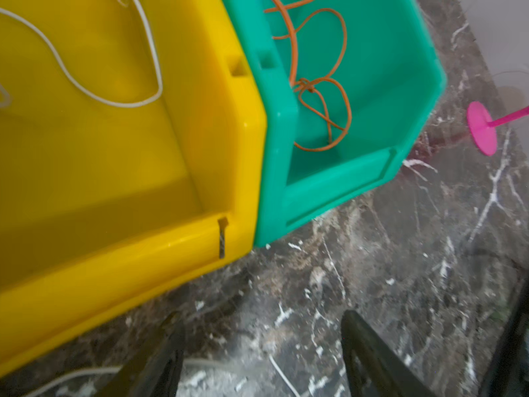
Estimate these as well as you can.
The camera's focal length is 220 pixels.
Tell me: which way should the gripper move sideways to avoid the marble at (419, 254), left or right? Left.
If only the yellow bin at (103, 201) can move, must it move right to line up with the gripper? Yes.
Versus the marble at (419, 254), is the yellow bin at (103, 201) closer or farther in camera depth? Closer.
